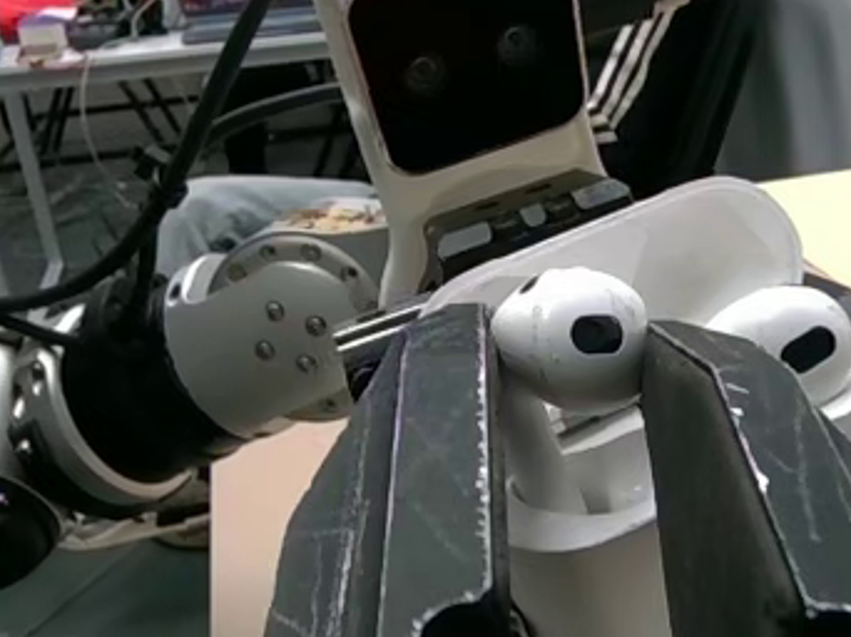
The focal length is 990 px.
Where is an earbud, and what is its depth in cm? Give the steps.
Position in the image: (790, 319)
Edge pixels: (745, 296), (850, 368)
Apparent size = sqrt((850 - 745)^2 + (368 - 296)^2) = 127 px
Physical size: about 1.5 cm
Depth = focal length * physical size / apparent size = 990 * 1.5 / 127 = 11.7 cm
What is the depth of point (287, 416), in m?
0.282
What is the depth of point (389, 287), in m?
0.206
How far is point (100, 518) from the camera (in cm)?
30.5
